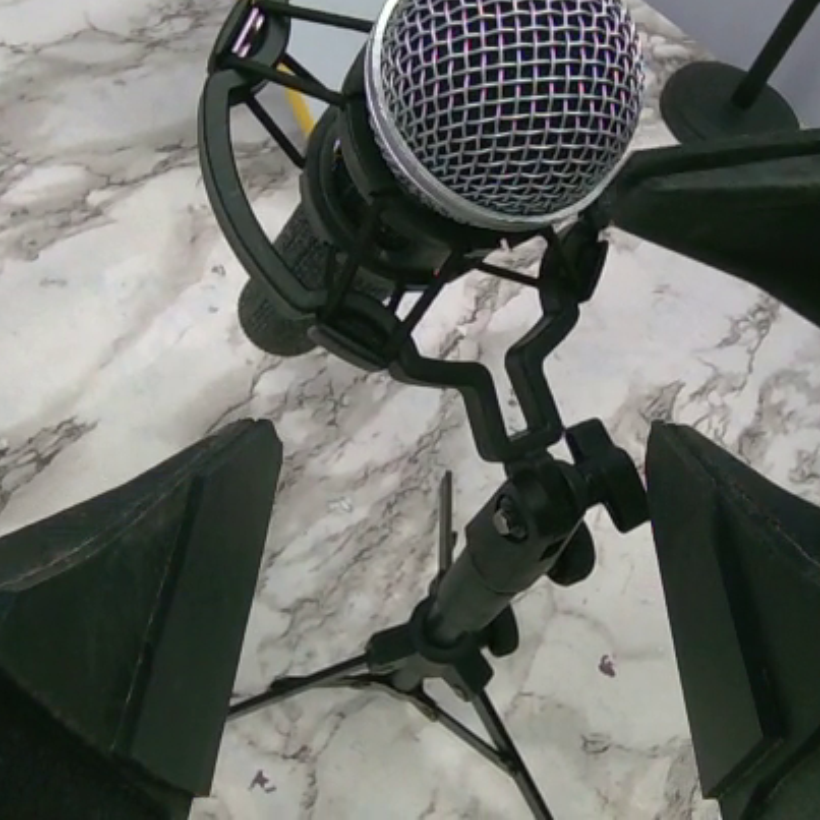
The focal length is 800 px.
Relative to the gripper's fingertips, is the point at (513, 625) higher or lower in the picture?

The point at (513, 625) is lower in the picture.

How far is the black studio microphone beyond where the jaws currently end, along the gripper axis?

Looking down the gripper's axis, the fingertips are behind the black studio microphone by 37 mm.

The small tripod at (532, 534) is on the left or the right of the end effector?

To reach the small tripod at (532, 534), the hand has to go right.

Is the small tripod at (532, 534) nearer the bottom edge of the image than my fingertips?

Yes.

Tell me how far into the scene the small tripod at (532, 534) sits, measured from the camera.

The small tripod at (532, 534) sits 180 mm from the camera.

